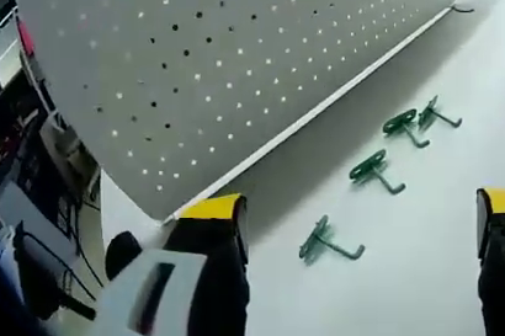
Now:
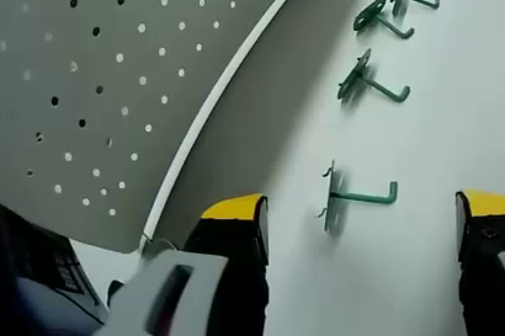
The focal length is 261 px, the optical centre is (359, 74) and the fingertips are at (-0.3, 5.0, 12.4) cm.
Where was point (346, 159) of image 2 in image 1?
[338, 221]
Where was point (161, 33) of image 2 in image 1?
[232, 72]
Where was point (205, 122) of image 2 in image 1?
[247, 168]
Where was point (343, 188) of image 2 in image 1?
[327, 238]
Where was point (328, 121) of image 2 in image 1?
[335, 194]
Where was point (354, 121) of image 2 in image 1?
[355, 199]
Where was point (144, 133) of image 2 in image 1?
[207, 151]
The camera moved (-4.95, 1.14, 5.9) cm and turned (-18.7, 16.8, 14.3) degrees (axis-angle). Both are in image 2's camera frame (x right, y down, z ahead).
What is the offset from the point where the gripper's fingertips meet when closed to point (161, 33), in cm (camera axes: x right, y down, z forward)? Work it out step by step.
In image 1: (232, 72)
Lens distortion: too large to triangulate
Depth ≈ 14.5 cm
Right of the camera ≈ -14.1 cm
Down from the camera ≈ -2.9 cm
From the fingertips = (right, down, depth) - fingertips = (-14.1, -2.9, 14.5) - (-0.3, 5.0, 12.4) = (-13.8, -7.9, 2.1) cm
Is that point where the fingertips would close? no
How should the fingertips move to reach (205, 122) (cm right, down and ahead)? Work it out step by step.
In image 1: (247, 168)
Lens distortion: too large to triangulate
Depth ≈ 19.8 cm
Right of the camera ≈ -13.6 cm
Down from the camera ≈ 4.2 cm
From the fingertips = (right, down, depth) - fingertips = (-13.6, 4.2, 19.8) - (-0.3, 5.0, 12.4) = (-13.3, -0.8, 7.4) cm
Is that point where the fingertips would close? no
